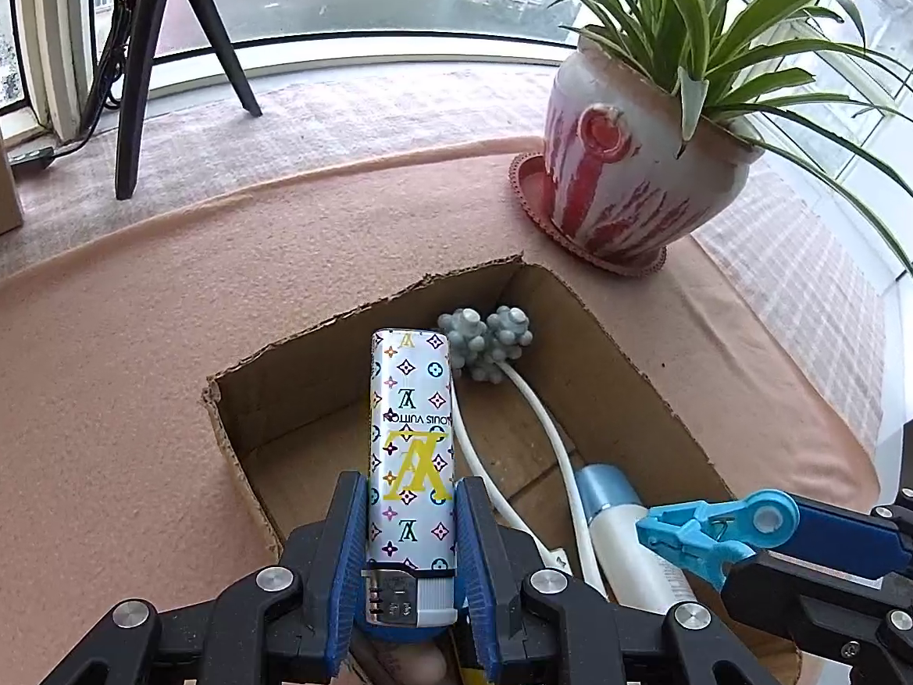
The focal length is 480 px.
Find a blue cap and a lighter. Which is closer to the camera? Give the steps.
Blue cap: pixel (601, 485), depth ≈ 20.2 cm
Lighter: pixel (410, 570), depth ≈ 11.1 cm
Comparison: 11.1 < 20.2
Closer: lighter
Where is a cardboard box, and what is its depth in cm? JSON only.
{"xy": [289, 412], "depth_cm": 20.2}
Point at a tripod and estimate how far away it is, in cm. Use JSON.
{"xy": [145, 2], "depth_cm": 20.5}
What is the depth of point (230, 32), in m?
0.369
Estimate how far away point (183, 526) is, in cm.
18.3
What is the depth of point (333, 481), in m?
0.207
